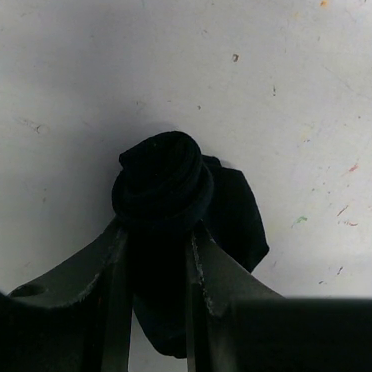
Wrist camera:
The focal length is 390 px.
The spot at column 355, row 89 or the spot at column 312, row 4, which one's closer? Answer: The spot at column 312, row 4.
Estimate the camera's range to the spot at column 200, row 280. Roughly is fine. Write numbers in words. Answer: Eight centimetres.
What distance separates the black sock at column 163, row 181 from the camera? Roughly is fine. Write numbers in words. Answer: Thirteen centimetres.
Give an estimate of the distance between the spot at column 161, row 38 and the black sock at column 163, row 181. Roughly is fine. Write numbers in words. Answer: Five centimetres.
